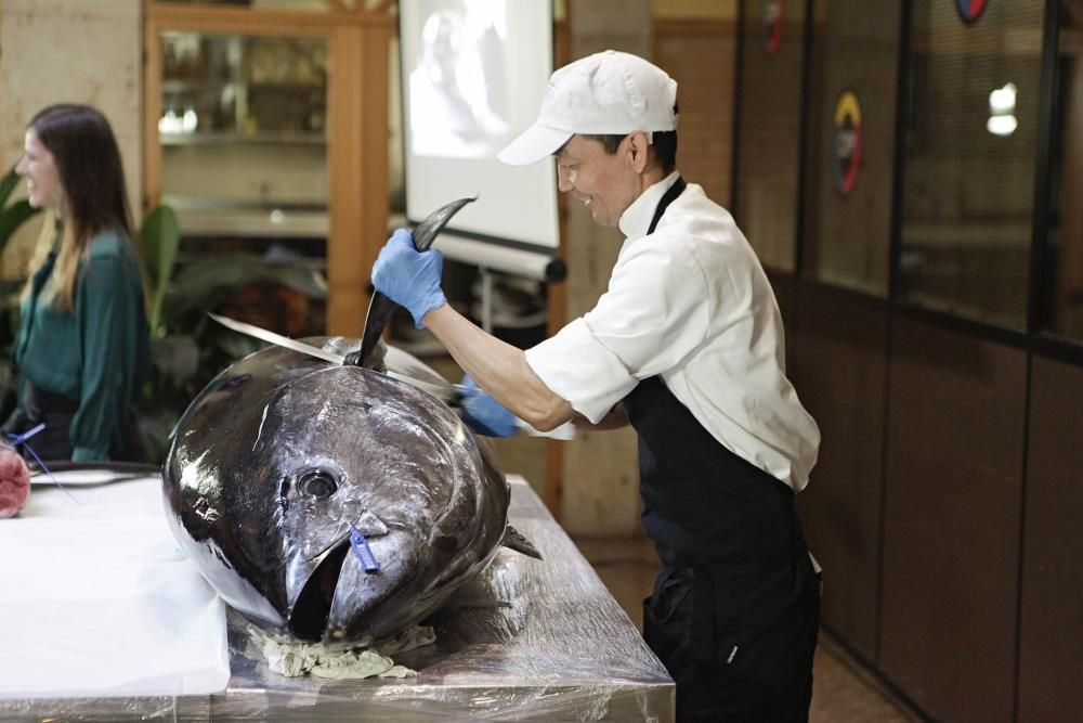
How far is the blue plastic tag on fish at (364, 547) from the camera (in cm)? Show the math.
Edges: (351, 528), (374, 573)
Physical size ≈ 5.9 cm
Size in the image = √((374 − 351)² + (573 − 528)²) = 51 px
Focal length ≈ 1310 px
Depth = focal length × physical size / size in the image = 1310 × 5.9 / 51 = 151.5 cm
